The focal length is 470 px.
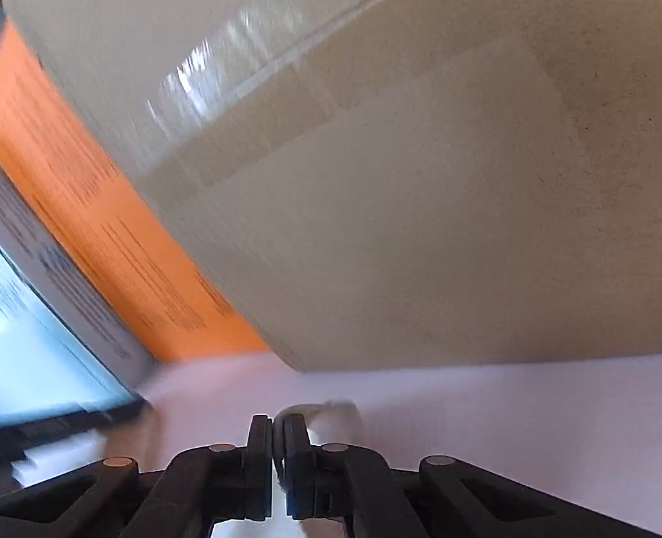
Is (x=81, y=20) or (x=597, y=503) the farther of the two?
(x=81, y=20)

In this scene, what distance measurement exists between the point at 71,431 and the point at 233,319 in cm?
13.6

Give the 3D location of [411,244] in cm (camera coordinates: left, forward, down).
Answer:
(-2.8, 16.7, -0.9)

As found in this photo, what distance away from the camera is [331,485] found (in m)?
0.091

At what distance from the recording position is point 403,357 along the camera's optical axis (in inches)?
8.53

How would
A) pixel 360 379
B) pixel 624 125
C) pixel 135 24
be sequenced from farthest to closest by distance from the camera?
pixel 360 379 > pixel 135 24 > pixel 624 125

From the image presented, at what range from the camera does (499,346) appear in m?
0.179

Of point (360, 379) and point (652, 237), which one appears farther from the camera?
point (360, 379)

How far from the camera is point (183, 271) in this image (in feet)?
1.041

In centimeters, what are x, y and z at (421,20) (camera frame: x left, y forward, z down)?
(-2.5, 11.1, -6.4)

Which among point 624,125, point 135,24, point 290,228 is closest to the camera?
point 624,125

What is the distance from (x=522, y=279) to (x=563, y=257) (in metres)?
0.018

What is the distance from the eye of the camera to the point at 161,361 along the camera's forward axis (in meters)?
0.423

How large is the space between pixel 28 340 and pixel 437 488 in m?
0.448

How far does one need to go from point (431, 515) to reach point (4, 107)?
383 millimetres

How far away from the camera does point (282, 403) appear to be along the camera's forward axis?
10.06 inches

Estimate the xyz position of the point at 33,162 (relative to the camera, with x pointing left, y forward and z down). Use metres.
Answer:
(0.231, 0.322, -0.090)

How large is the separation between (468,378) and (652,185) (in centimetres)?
11.2

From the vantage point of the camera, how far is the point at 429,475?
0.265 ft

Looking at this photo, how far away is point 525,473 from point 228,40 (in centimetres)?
17.1

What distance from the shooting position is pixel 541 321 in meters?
0.160

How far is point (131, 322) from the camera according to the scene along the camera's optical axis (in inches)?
16.13
